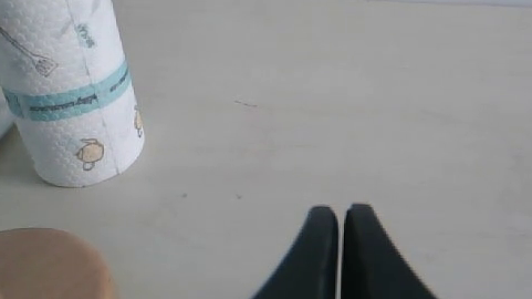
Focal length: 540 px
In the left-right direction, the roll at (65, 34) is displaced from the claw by 17.4 cm to the left.
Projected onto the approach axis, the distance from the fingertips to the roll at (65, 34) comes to 24.0 cm.
